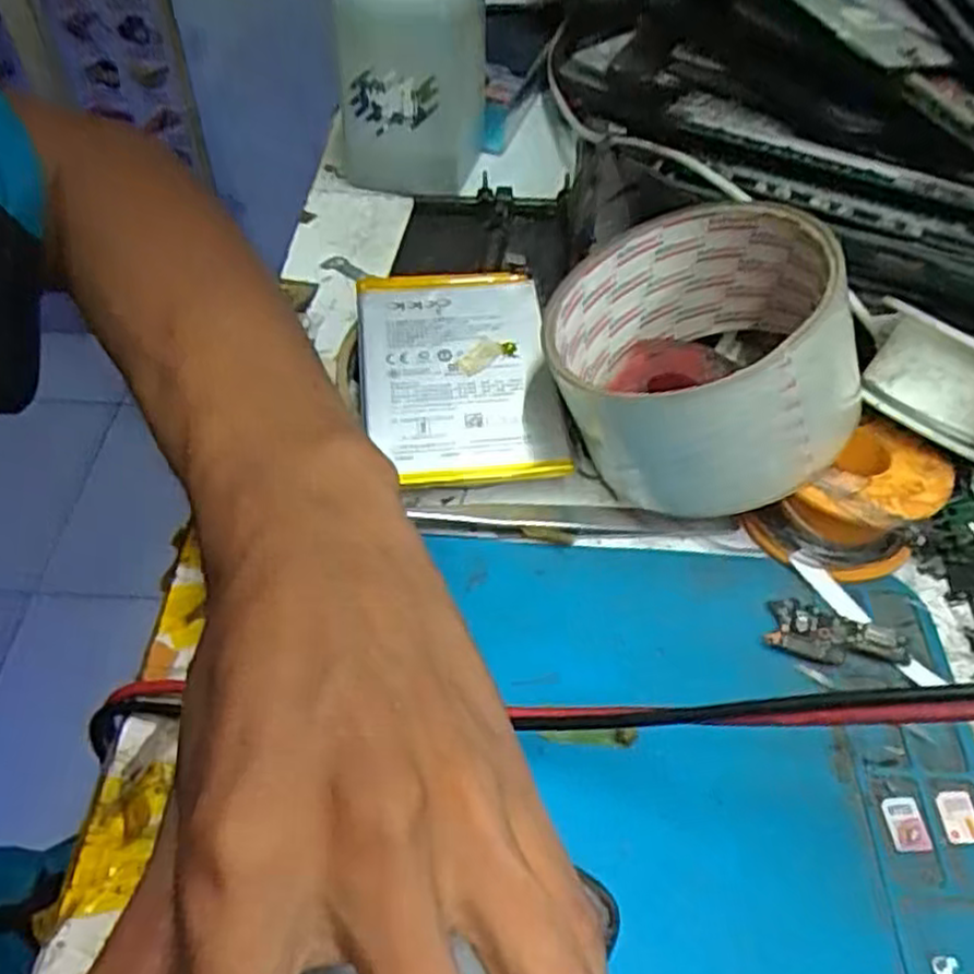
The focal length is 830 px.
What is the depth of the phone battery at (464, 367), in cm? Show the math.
Edges: (360, 404), (562, 405)
Real size ~ 6.6 cm
Apparent size = sqrt((562 - 360)**2 + (405 - 404)**2) = 202 px
Depth = focal length * real size / apparent size = 830 * 6.6 / 202 = 27.1 cm
